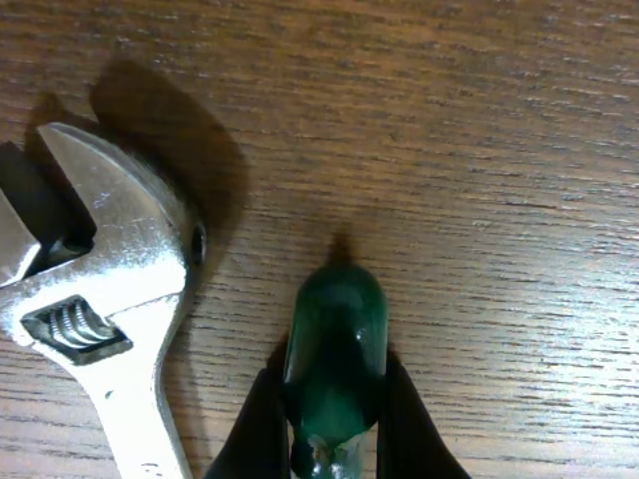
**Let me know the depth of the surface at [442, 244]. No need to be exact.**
8 centimetres

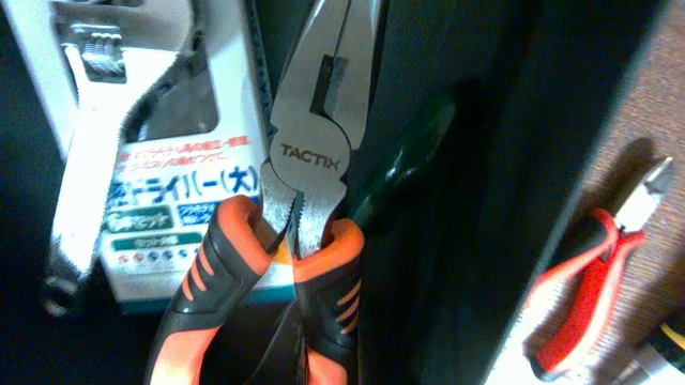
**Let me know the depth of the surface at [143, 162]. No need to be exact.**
12 centimetres

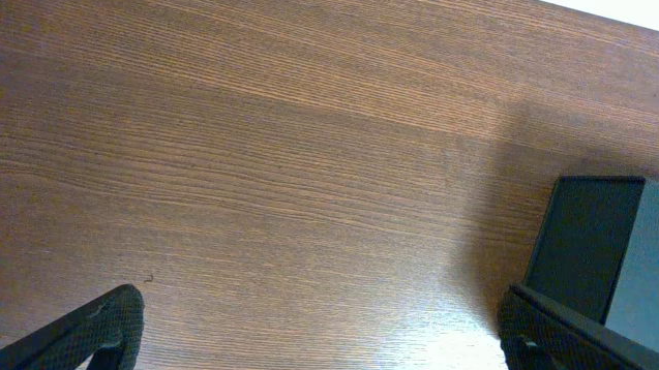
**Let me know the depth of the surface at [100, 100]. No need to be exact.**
28 centimetres

